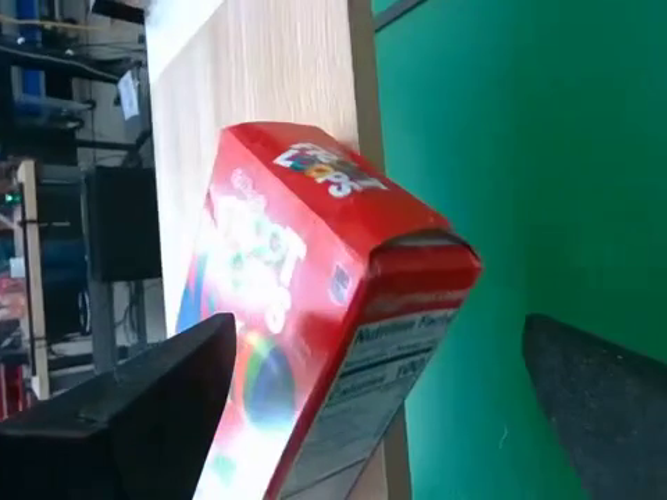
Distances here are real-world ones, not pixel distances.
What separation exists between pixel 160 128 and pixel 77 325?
2.805m

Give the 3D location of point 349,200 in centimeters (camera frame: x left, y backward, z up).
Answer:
(-0.4, -10.4, 1.1)

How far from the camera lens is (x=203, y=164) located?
0.774 ft

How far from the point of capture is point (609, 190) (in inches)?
8.57

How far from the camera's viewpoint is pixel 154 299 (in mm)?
2981

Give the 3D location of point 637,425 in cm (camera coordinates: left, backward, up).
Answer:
(-4.9, -7.0, -2.8)

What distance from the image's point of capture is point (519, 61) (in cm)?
25.1

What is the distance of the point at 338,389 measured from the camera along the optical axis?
106 mm

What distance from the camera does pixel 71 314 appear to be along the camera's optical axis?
2.634m

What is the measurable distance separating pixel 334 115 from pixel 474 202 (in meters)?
0.152

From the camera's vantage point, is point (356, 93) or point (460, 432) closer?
point (356, 93)

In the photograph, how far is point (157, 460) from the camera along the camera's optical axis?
0.235ft

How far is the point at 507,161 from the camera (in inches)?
10.18

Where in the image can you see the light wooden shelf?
[254, 113]

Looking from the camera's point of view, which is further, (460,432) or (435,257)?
(460,432)

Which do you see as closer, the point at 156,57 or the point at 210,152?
the point at 210,152

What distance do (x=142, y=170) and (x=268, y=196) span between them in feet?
8.246

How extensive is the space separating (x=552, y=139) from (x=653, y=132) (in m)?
0.047

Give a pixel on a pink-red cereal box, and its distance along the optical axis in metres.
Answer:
[307,320], 0.104 metres
